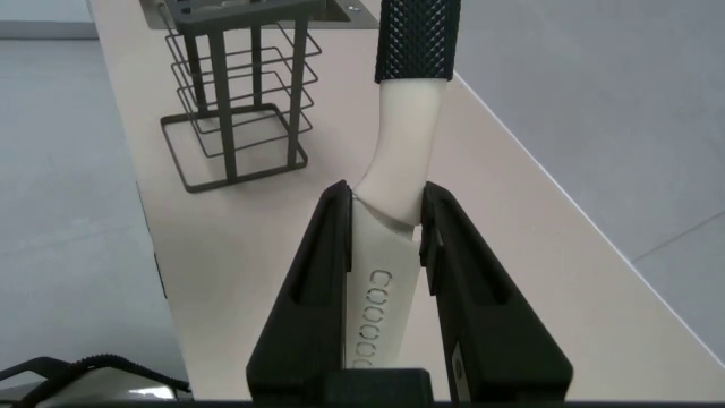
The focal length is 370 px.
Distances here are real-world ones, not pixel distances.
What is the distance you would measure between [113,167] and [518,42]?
49.59 inches

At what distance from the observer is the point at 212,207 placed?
379 mm

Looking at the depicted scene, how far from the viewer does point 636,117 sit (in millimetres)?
470

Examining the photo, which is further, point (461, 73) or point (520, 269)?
point (461, 73)

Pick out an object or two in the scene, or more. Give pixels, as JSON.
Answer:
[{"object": "knife", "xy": [404, 125]}, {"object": "rack", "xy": [233, 84]}]

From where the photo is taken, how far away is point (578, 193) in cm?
51.5

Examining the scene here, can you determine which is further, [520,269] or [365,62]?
[365,62]

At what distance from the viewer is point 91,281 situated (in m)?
1.02

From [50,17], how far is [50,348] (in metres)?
1.25

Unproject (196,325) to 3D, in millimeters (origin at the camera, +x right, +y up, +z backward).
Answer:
(-139, -104, -314)

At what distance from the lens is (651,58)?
1.456 feet

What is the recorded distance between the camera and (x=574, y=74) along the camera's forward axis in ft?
1.73

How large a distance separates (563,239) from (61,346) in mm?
1150

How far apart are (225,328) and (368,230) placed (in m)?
0.25

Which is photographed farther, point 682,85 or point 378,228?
point 682,85

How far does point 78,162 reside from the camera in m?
1.22

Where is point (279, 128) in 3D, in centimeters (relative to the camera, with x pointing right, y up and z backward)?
(-9.9, 9.1, -45.4)

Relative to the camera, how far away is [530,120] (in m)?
0.57
